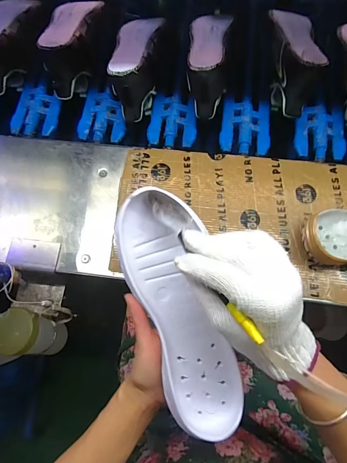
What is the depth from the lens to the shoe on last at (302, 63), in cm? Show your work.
Opposite edges: (291, 12), (294, 118)
Physical size across the view ≈ 19.4 cm
Apparent size = √((294 − 291)² + (118 − 12)²) = 106 px
Focal length ≈ 310 px
Distance from the camera = focal length × physical size ÷ apparent size = 310 × 19.4 ÷ 106 = 56.7 cm
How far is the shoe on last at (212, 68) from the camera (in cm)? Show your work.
Opposite edges: (213, 15), (200, 119)
Physical size across the view ≈ 19.3 cm
Apparent size = √((213 − 200)² + (119 − 15)²) = 105 px
Distance from the camera = focal length × physical size ÷ apparent size = 310 × 19.3 ÷ 105 = 57.0 cm
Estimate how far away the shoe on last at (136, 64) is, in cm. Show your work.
Opposite edges: (140, 19), (126, 122)
Physical size across the view ≈ 19.3 cm
Apparent size = √((140 − 126)² + (122 − 19)²) = 104 px
Distance from the camera = focal length × physical size ÷ apparent size = 310 × 19.3 ÷ 104 = 57.5 cm
